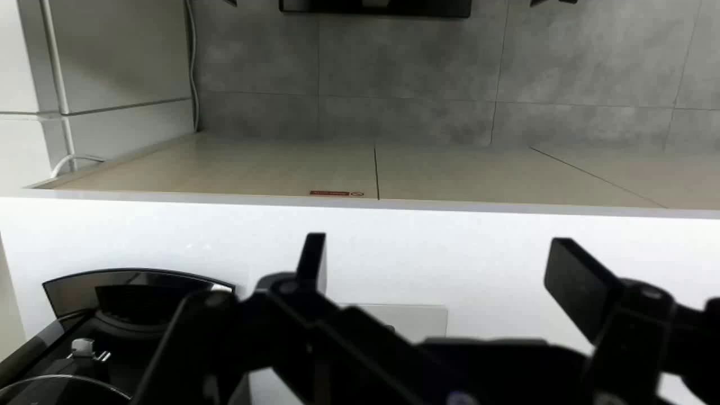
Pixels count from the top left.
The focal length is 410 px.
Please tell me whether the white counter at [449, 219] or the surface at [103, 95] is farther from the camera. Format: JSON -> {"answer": "surface at [103, 95]"}
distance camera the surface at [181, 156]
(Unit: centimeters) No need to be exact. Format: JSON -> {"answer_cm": 96}
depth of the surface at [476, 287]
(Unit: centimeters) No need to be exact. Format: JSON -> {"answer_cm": 64}
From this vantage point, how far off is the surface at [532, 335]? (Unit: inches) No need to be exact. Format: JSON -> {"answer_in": 26}
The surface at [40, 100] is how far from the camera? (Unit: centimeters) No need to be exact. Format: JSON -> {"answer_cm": 63}
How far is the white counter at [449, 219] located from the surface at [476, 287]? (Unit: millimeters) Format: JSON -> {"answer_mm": 122}
